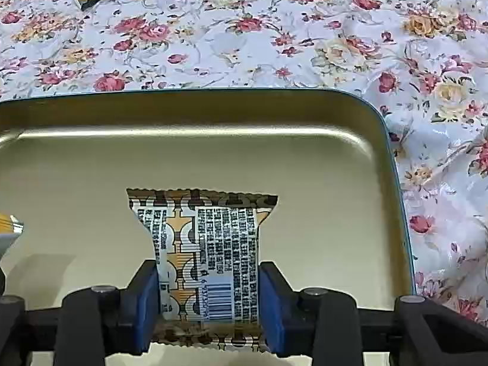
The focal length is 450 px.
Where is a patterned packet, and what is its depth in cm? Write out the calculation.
Pixel: (205, 235)
Edge pixels: (190, 345), (202, 189)
Size in the image = √((202 − 190)² + (345 − 189)²) = 156 px
Physical size ≈ 5.1 cm
Depth = focal length × physical size / size in the image = 450 × 5.1 / 156 = 14.7 cm
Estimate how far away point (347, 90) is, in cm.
27.6
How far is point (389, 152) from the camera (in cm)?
22.9
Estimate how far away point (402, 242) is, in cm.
19.5
